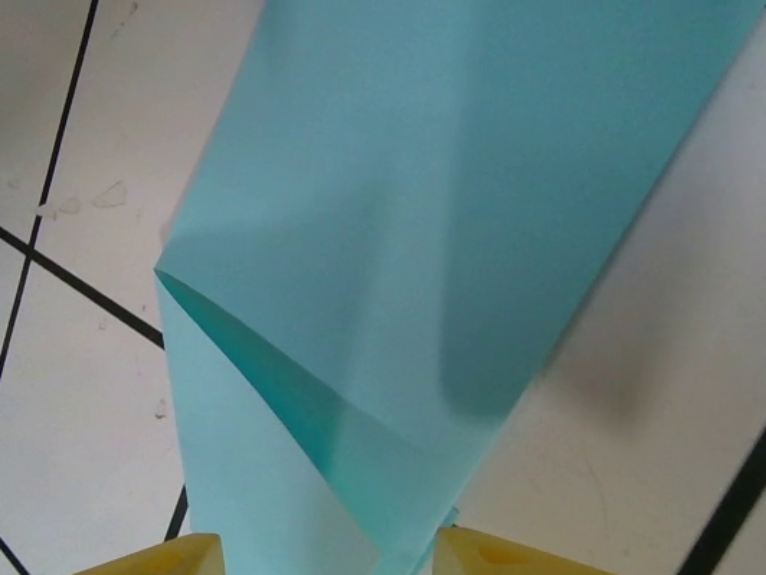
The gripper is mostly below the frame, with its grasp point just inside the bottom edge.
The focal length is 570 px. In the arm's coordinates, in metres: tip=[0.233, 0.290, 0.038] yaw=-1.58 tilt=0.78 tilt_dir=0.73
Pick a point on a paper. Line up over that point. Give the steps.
Paper: pixel (429, 216)
Where the gripper would land: (395, 531)
Gap right in the picture: about 0.010 m
Gap up in the picture: about 0.063 m
Picture right, in the arm's axes = (cos(yaw), sin(yaw)) = (cos(-1.58), sin(-1.58)) = (-0.009, -1.000)
Picture up, in the arm's axes = (-sin(yaw), cos(yaw)) = (1.000, -0.009)
Move = gap right * picture right + gap up * picture up = 0.010 * (-0.009, -1.000) + 0.063 * (1.000, -0.009) = (0.063, -0.011) m
New position = tip + move = (0.233, 0.290) + (0.063, -0.011) = (0.296, 0.279) m
Length of the move = sqrt(0.063^2 + (-0.011)^2) = 0.064 m
Already lined up (within 0.02 m)? 0.064 >= 0.02, so no
